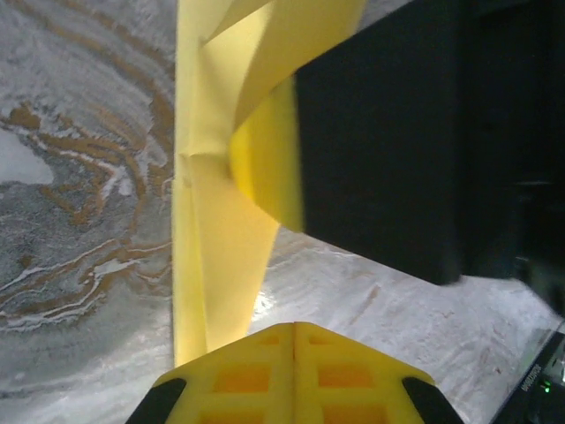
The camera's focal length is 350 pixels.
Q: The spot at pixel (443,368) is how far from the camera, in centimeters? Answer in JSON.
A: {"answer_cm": 23.0}
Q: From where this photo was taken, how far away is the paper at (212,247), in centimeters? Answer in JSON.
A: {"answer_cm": 11.1}
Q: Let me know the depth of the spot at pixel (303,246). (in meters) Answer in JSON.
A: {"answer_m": 0.136}
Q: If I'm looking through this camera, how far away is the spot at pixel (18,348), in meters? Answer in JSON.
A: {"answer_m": 0.082}
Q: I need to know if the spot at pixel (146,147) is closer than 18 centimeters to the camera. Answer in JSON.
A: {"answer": true}
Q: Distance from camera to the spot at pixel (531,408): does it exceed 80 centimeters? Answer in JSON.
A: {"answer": false}
